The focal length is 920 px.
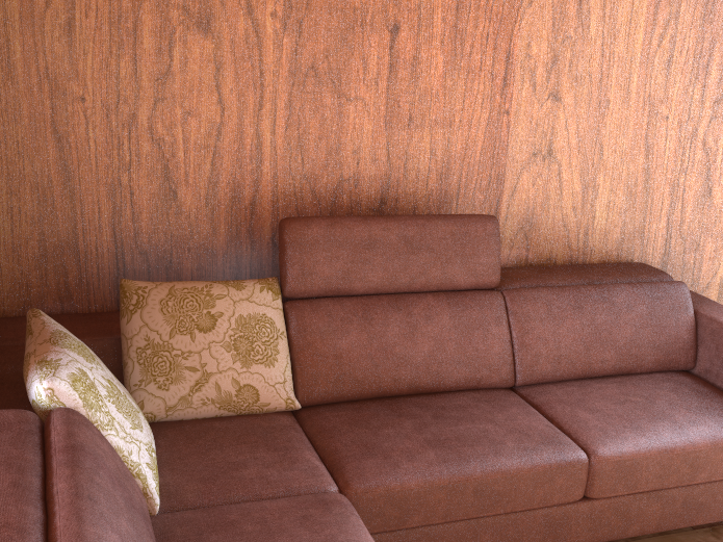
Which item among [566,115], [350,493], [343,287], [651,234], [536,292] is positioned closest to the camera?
[350,493]

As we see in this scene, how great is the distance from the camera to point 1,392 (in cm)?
197

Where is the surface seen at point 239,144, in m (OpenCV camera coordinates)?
(-0.32, -0.34, 2.52)

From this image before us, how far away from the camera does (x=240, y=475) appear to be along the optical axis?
6.54ft

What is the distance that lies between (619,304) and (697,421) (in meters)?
0.45

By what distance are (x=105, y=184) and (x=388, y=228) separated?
74 centimetres

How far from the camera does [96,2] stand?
7.60 feet

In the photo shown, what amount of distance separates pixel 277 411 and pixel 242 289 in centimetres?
32

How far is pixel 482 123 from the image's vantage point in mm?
2727

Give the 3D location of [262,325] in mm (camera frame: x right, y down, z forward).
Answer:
(-246, 136, 2329)

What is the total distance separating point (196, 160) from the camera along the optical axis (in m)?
2.50

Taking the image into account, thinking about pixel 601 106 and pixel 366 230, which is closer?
pixel 366 230

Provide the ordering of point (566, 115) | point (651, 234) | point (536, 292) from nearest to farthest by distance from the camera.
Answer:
1. point (536, 292)
2. point (566, 115)
3. point (651, 234)

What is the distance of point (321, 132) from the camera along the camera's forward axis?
8.47 feet

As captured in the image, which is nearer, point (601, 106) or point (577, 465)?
point (577, 465)

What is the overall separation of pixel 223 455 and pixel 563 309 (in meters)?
1.09

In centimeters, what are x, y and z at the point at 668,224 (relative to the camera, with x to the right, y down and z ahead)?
(103, -16, 305)

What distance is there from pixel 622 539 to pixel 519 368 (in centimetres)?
53

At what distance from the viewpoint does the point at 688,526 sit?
2.37 metres

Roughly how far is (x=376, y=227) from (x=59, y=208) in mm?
810

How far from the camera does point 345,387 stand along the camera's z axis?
7.82 feet

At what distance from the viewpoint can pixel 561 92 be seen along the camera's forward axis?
9.13ft

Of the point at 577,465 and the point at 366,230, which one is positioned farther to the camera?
the point at 366,230
